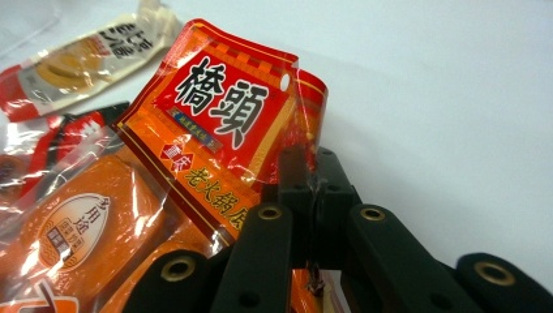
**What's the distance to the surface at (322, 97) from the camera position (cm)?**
12.8 centimetres

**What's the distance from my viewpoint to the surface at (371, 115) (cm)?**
19.5 centimetres

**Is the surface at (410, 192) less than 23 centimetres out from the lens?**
yes

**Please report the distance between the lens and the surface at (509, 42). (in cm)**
21.9 centimetres

